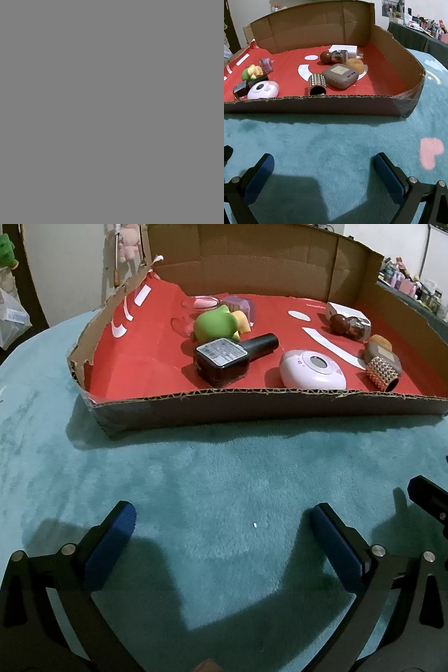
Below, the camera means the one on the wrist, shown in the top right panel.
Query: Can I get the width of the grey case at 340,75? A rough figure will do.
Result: 5 cm
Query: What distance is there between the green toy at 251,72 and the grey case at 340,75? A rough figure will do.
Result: 17 cm
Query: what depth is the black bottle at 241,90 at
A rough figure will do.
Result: 18 cm
